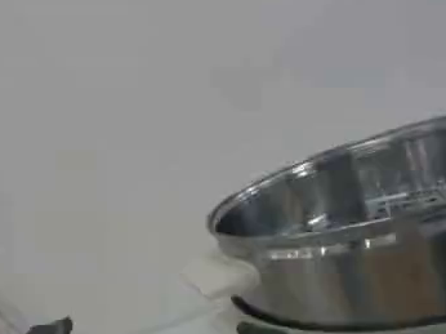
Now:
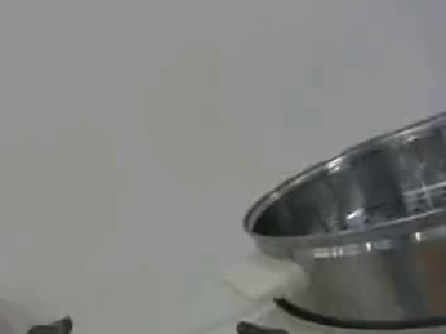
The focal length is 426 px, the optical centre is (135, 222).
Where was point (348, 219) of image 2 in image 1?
[312, 224]
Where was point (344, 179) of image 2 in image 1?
[308, 185]
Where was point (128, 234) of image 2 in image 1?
[101, 223]
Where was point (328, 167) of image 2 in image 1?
[294, 171]
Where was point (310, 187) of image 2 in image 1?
[275, 190]
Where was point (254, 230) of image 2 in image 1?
[217, 229]
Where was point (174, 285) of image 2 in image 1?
[144, 277]
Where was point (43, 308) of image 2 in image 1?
[12, 293]
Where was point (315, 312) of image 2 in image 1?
[265, 312]
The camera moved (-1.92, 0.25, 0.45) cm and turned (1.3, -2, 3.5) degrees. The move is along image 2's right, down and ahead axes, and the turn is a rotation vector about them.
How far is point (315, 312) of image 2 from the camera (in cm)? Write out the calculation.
Same point in image 1: (265, 312)
Lens distortion: small
With the camera's turn undone = (265, 312) rotated by (-1.3, 2, -3.5) degrees = (288, 315)
Shift in x = 288 - 315 = -27 px
Pixels from centre = 288 - 135 = 153 px
Depth = (focal length * move right - pixels from centre * move ahead) / shift = (426 * (-1.92) - 153 * 0.45) / (-27) = (-817.92 - 68.85) / (-27) = -886.77 / (-27) = 32.8 cm
